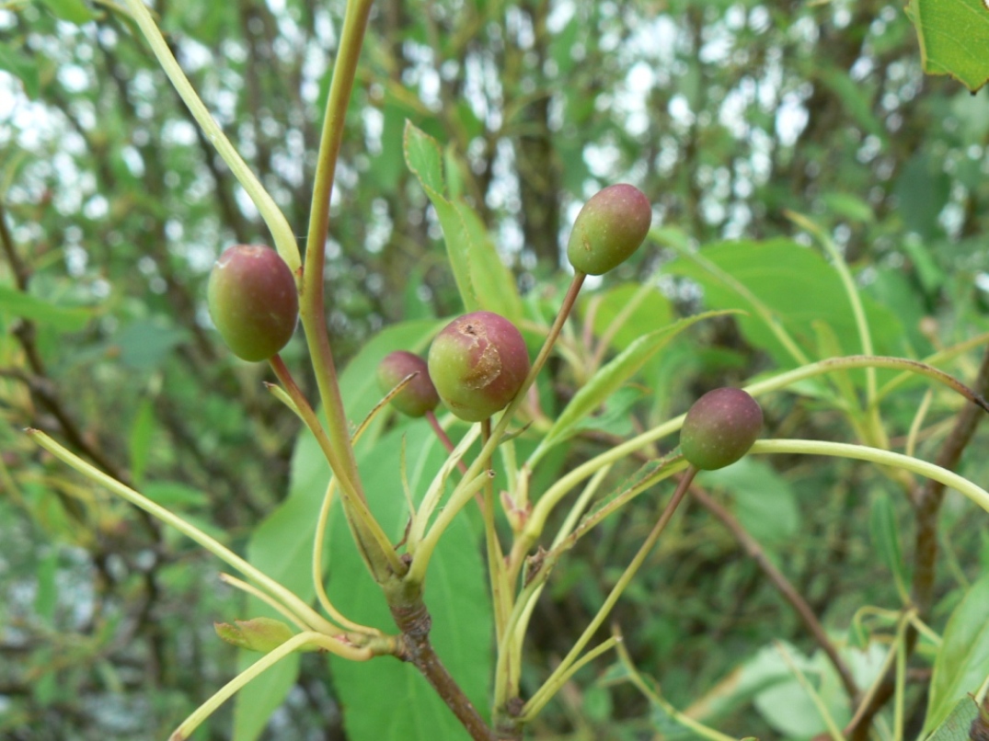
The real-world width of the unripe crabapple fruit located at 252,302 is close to 1 centimetre.
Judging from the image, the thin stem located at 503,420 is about 4 centimetres long.
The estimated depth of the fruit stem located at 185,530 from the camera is 12 centimetres.
